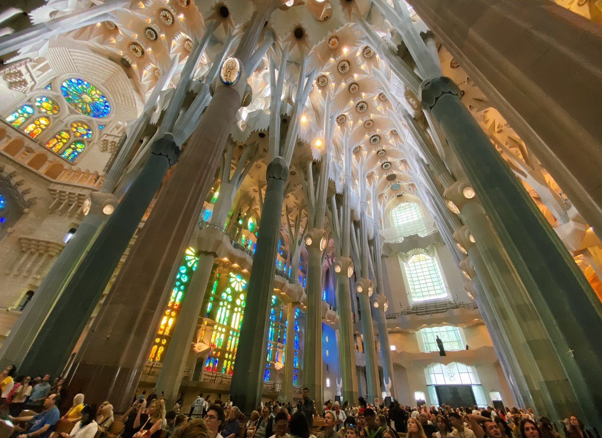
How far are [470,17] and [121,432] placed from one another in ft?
18.1

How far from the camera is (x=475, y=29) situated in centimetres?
238

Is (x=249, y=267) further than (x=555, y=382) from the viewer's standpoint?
Yes

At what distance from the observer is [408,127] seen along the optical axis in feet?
40.9

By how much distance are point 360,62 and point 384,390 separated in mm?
19577

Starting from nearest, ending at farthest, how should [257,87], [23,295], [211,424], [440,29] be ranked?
1. [211,424]
2. [440,29]
3. [23,295]
4. [257,87]

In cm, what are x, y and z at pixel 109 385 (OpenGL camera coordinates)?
(-230, -199, -320)

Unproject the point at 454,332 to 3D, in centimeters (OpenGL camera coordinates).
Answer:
(1116, -824, -1939)

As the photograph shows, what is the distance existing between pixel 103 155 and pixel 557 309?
22419 millimetres

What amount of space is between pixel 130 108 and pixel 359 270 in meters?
19.4

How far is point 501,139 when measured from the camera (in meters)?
13.9

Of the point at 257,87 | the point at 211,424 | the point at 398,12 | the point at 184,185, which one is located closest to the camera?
the point at 211,424

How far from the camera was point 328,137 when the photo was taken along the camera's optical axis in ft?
49.5

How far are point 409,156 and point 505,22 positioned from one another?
672 inches

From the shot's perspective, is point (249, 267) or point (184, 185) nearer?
point (184, 185)

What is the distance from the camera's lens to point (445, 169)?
9.83 m

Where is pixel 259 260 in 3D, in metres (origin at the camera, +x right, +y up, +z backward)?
(-1.13, -1.12, -7.23)

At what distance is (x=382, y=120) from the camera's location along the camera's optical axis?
747 inches

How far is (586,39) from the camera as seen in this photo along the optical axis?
1690 millimetres

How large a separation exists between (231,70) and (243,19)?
20.2 ft

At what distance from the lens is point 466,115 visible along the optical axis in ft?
20.1

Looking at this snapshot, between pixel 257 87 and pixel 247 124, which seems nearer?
pixel 247 124

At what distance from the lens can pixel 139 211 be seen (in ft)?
21.2
